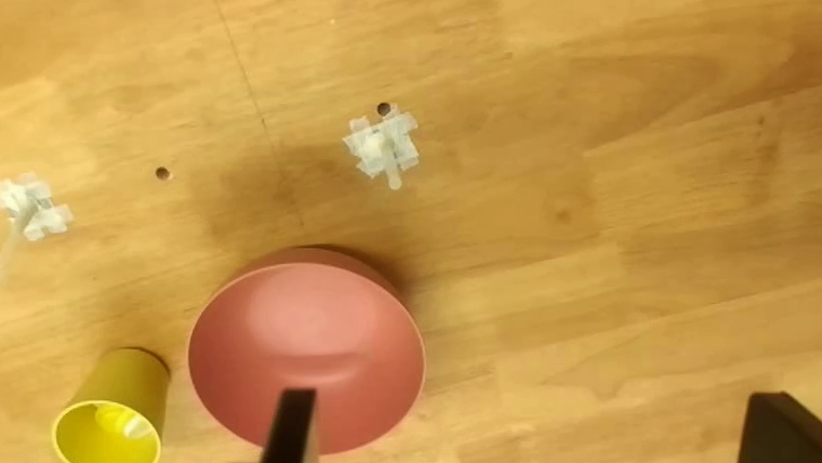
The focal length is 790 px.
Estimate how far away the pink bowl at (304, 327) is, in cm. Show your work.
Actual span ≈ 16.4 cm
Edges: (215, 417), (396, 296)
Apparent span = √((396 − 215)² + (417 − 296)²) = 218 px
Distance from the camera = focal length × actual span ÷ apparent span = 790 × 16.4 ÷ 218 = 59.4 cm
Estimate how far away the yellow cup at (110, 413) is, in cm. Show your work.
Actual span ≈ 7.7 cm
Edges: (65, 408), (164, 420)
Apparent span = √((164 − 65)² + (420 − 408)²) = 100 px
Distance from the camera = focal length × actual span ÷ apparent span = 790 × 7.7 ÷ 100 = 60.8 cm
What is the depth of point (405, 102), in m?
0.53
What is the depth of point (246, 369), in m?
0.61
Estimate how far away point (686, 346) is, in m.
0.63
